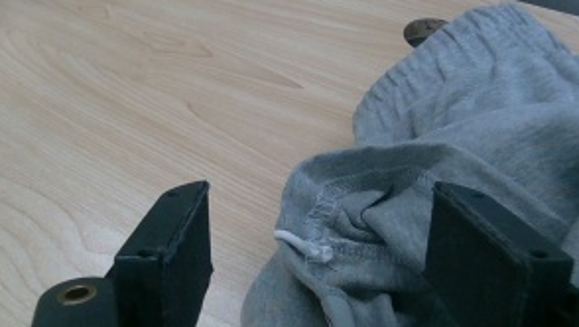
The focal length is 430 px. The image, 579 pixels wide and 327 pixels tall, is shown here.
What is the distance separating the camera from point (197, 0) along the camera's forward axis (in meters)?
0.358

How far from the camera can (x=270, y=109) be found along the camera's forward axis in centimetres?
27.5

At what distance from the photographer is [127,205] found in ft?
0.738

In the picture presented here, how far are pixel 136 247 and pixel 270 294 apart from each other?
0.081m

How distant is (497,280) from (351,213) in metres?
0.077

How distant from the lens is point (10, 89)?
283 millimetres

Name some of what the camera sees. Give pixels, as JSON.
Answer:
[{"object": "grey sweatpants", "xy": [495, 186]}]

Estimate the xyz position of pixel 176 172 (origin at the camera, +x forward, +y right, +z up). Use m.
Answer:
(0.241, -0.064, -0.005)

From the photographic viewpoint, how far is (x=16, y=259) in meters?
0.203

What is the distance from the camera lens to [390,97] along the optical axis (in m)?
0.205

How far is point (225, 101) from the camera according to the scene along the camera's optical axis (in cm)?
27.9

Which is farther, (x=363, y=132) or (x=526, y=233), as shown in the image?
(x=363, y=132)

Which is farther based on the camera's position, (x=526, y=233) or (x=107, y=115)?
(x=107, y=115)

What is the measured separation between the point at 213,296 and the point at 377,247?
0.090 meters

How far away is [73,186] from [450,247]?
210 millimetres

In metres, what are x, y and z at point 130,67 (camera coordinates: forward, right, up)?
(0.300, -0.111, 0.067)

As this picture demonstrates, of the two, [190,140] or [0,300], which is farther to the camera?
[190,140]

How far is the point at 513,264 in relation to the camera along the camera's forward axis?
0.229ft
